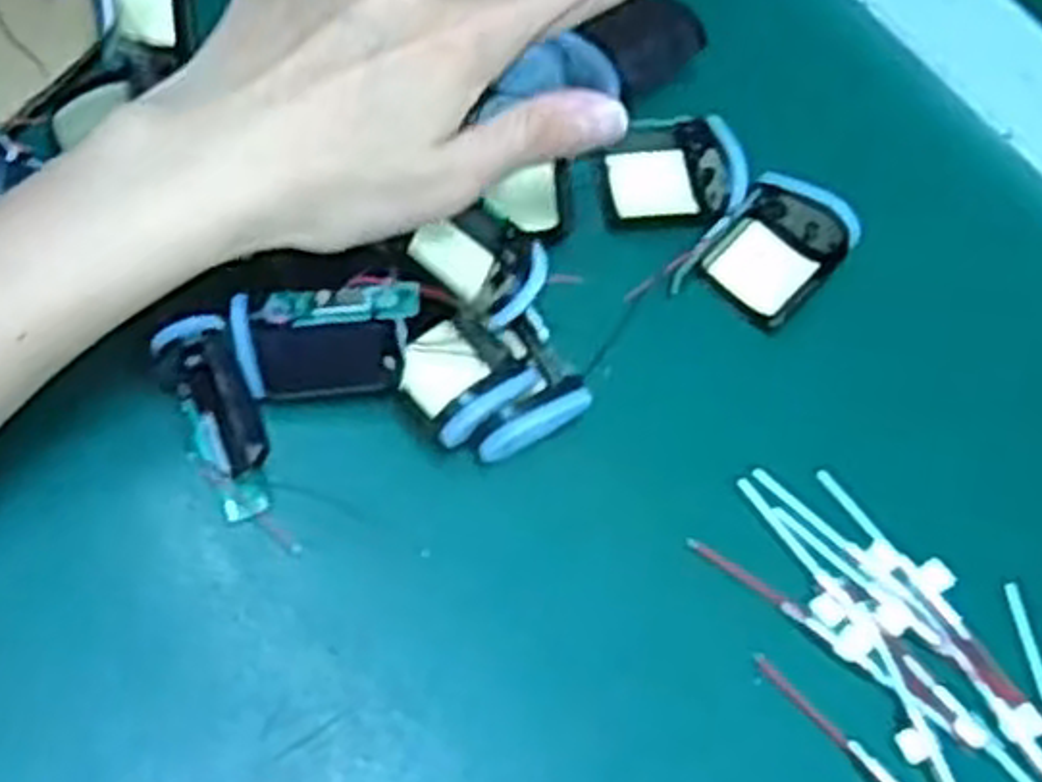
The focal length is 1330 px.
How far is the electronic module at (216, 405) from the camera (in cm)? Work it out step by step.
Endpoints: (182, 318), (259, 515)
Actual size ≈ 6.1 cm
Size in the image = √((259 − 182)² + (515 − 318)²) = 212 px
Distance = focal length × actual size ÷ size in the image = 1330 × 6.1 ÷ 212 = 38.3 cm
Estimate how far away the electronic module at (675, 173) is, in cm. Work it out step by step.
Endpoints: (601, 173), (748, 173)
Actual size ≈ 4.8 cm
Size in the image = 748 − 601 = 147 px
Distance = focal length × actual size ÷ size in the image = 1330 × 4.8 ÷ 147 = 43.4 cm
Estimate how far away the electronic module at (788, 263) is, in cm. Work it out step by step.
Endpoints: (827, 192), (735, 310)
Actual size ≈ 4.8 cm
Size in the image = √((827 − 735)² + (310 − 192)²) = 150 px
Distance = focal length × actual size ÷ size in the image = 1330 × 4.8 ÷ 150 = 42.6 cm
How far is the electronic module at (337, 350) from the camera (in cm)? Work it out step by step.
Endpoints: (229, 330), (422, 305)
Actual size ≈ 5.7 cm
Size in the image = √((422 − 229)² + (330 − 305)²) = 195 px
Distance = focal length × actual size ÷ size in the image = 1330 × 5.7 ÷ 195 = 38.9 cm
